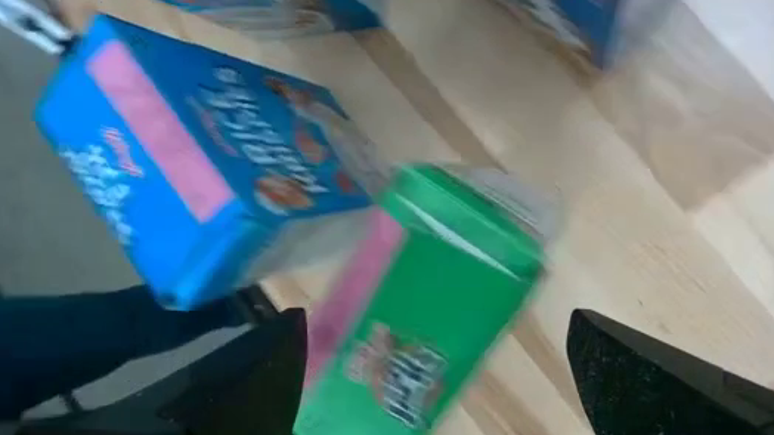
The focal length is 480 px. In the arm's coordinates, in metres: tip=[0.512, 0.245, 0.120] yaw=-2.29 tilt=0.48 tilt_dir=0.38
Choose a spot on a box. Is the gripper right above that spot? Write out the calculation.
Box: at (214, 150)
Going straight down, the gripper lands at: (441, 330)
Offset right in the picture ~ -0.065 m
Offset up in the picture ~ 0.042 m
Picture right, in the arm's axes = (cos(yaw), sin(yaw)) = (cos(-2.29), sin(-2.29)) = (-0.659, -0.752)
Picture up, in the arm's axes = (-sin(yaw), cos(yaw)) = (0.752, -0.659)
Move = offset right * picture right + offset up * picture up = -0.065 * (-0.659, -0.752) + 0.042 * (0.752, -0.659) = (0.074, 0.021) m
New position = tip + move = (0.512, 0.245) + (0.074, 0.021) = (0.586, 0.266) m
Length of the move = sqrt(0.074**2 + 0.021**2) = 0.077 m
Lined up (within 0.02 m)? 0.077 >= 0.02, so no
